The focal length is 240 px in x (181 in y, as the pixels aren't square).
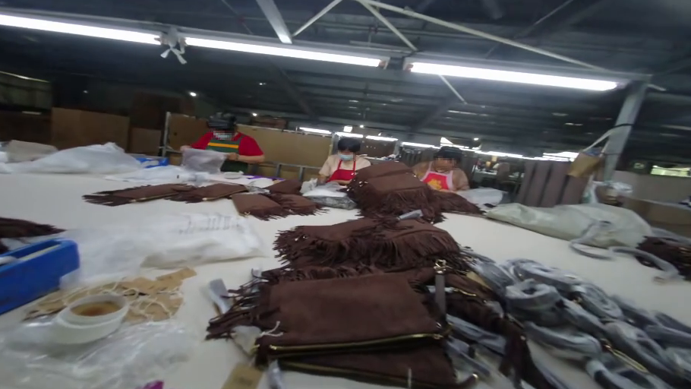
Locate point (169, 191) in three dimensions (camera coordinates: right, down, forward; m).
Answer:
(-0.838, -0.026, 1.148)

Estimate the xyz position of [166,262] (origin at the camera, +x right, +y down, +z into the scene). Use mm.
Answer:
(-407, 201, 583)

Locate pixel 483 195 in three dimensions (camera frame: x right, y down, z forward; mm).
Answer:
(995, 5, 1740)

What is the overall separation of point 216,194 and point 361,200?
0.709 metres

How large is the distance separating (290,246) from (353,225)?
0.211 m

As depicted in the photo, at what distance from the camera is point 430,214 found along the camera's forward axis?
119.9 centimetres

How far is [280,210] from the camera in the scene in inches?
41.57

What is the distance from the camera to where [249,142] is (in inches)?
79.95

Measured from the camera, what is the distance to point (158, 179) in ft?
4.355

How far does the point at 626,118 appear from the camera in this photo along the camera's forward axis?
1.278 m

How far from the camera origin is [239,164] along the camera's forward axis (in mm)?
2103

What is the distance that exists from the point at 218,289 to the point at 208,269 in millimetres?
101

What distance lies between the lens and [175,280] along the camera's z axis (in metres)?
0.551

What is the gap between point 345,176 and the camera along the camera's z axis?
2.091 m

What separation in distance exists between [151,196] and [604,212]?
7.633 feet

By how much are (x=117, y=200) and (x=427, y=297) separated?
1.185m

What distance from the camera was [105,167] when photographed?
136.9 centimetres

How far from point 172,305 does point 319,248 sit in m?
0.335
